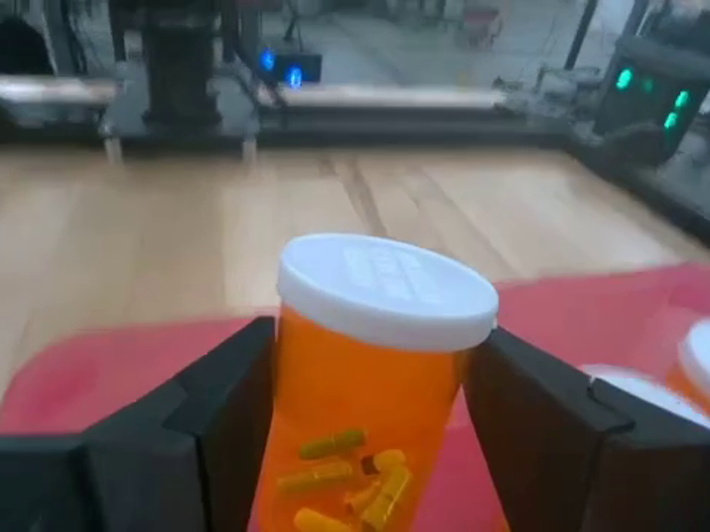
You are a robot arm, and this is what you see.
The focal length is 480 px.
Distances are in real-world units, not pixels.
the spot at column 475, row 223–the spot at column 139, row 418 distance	31.1 centimetres
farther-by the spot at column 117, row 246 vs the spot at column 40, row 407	9.3 centimetres
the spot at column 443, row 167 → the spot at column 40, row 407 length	34.2 centimetres
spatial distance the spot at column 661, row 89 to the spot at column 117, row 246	384.5 centimetres
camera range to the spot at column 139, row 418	5.9 centimetres
